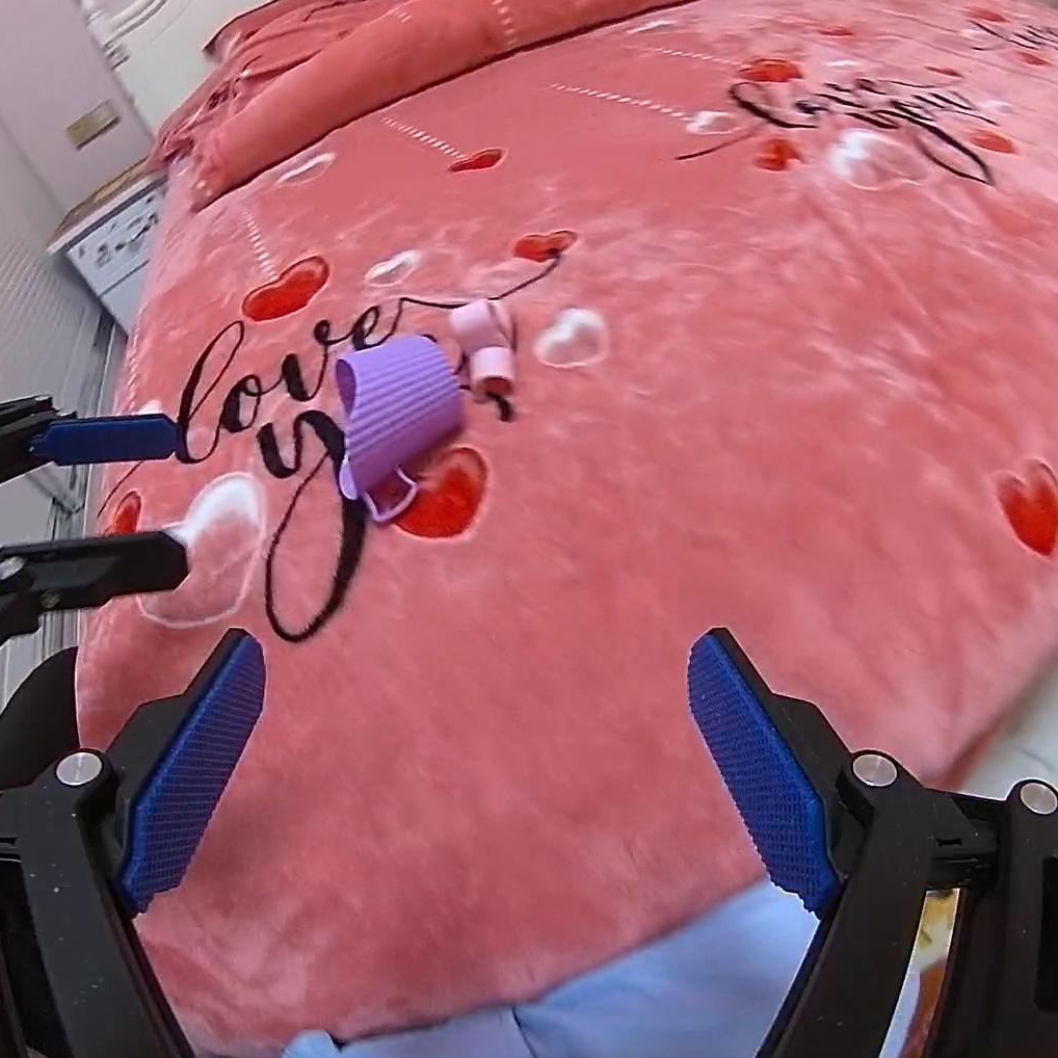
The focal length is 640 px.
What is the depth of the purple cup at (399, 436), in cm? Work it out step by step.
Real size ≈ 8.9 cm
Endpoints: (396, 338), (402, 511)
Size in the image = √((402 − 396)² + (511 − 338)²) = 173 px
Depth = focal length × real size ÷ size in the image = 640 × 8.9 ÷ 173 = 32.9 cm
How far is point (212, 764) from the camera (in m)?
0.091
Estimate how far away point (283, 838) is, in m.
0.230
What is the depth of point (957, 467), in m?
0.234
